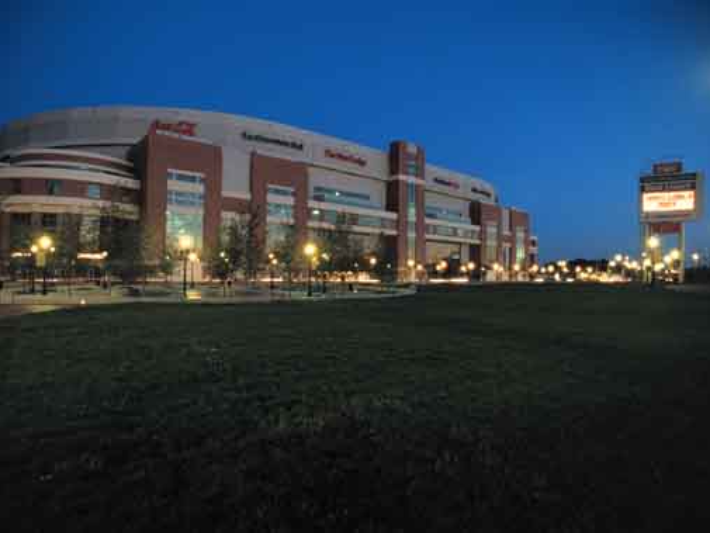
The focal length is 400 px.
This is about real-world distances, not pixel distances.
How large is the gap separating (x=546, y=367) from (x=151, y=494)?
8029 millimetres

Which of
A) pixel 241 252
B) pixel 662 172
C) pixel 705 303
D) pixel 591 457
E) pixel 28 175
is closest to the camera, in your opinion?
pixel 591 457

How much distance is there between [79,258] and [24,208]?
20.0 meters

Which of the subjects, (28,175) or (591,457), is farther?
(28,175)

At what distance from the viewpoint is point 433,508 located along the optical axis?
3529 millimetres

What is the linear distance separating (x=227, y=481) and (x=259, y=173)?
76.3 meters

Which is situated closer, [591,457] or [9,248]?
[591,457]

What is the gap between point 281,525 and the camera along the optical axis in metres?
3.25

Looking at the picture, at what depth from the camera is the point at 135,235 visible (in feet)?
125

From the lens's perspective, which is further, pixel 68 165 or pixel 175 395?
pixel 68 165

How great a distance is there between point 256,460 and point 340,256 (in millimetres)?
42608

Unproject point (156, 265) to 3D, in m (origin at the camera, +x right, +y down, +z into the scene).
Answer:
(-21.31, -0.14, 43.10)

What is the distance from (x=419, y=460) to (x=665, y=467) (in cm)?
259

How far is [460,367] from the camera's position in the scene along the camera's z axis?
887 cm

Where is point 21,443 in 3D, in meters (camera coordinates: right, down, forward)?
(-4.03, 2.14, 4.84)

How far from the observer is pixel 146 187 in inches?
2471

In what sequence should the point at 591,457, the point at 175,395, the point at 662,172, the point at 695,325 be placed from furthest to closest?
the point at 662,172
the point at 695,325
the point at 175,395
the point at 591,457

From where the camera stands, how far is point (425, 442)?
4938 millimetres

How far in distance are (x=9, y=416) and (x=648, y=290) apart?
222 ft

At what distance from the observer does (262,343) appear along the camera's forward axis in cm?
1163

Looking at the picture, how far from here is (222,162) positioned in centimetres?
7212

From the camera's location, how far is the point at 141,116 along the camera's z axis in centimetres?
7797

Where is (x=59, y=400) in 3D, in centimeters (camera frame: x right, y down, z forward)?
(-481, 218, 652)
